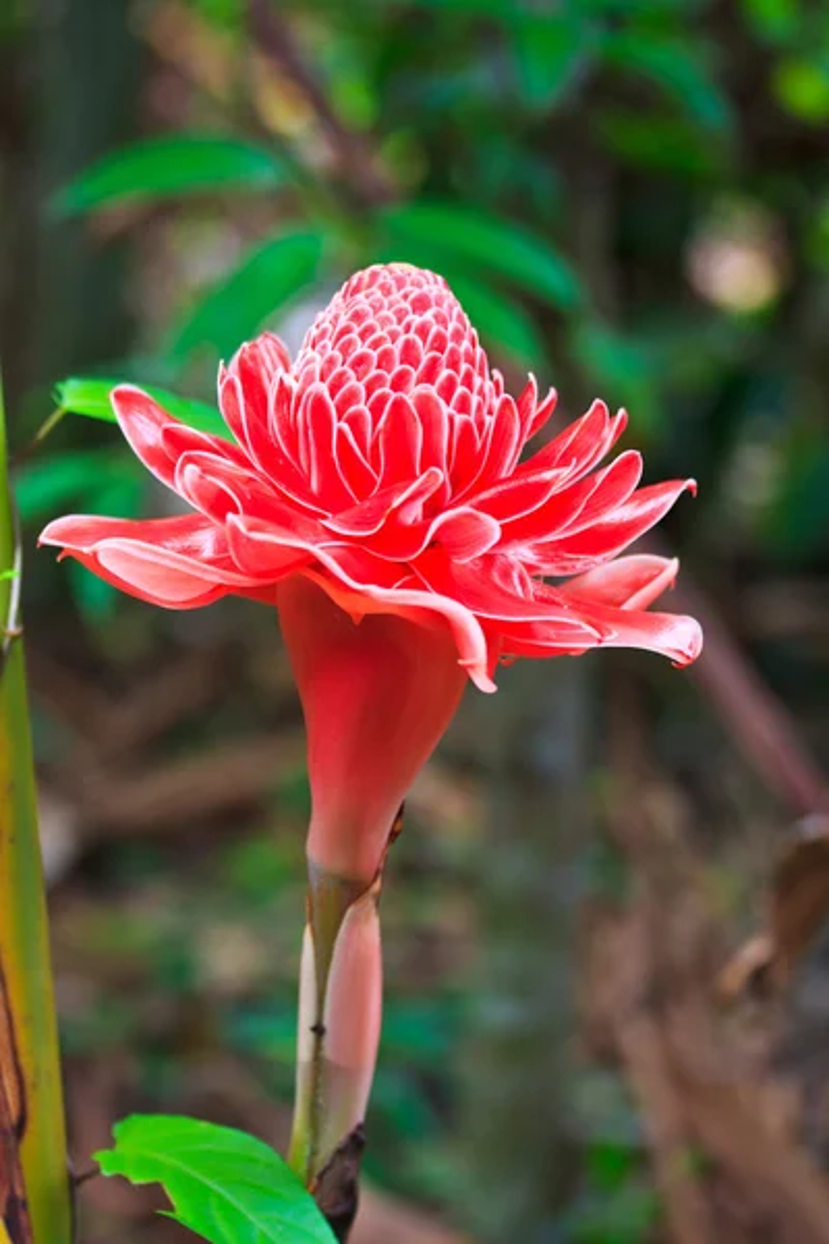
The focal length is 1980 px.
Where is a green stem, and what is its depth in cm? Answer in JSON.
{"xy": [313, 1010], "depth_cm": 46.0}
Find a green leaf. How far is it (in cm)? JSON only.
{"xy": [168, 173], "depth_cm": 82.1}
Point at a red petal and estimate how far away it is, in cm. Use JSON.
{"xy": [372, 589], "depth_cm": 40.4}
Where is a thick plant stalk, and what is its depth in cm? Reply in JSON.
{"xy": [336, 1039], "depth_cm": 45.9}
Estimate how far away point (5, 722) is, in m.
0.425
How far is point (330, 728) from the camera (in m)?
0.441
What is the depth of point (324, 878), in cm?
45.3
